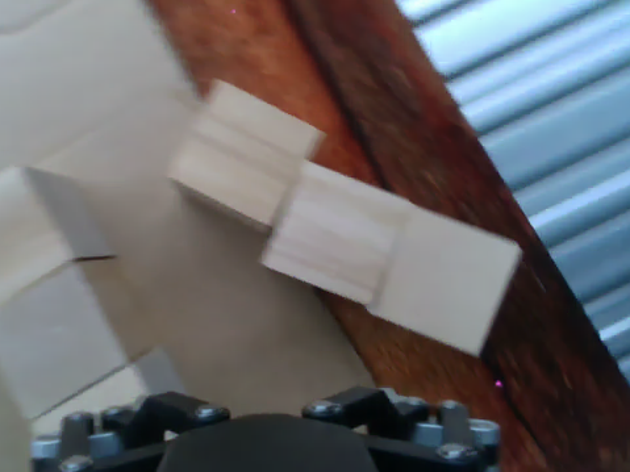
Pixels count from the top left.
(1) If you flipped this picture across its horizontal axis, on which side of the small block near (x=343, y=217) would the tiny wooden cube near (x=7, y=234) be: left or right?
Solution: Left
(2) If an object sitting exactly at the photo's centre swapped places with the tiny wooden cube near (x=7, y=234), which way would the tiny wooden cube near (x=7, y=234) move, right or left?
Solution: Right
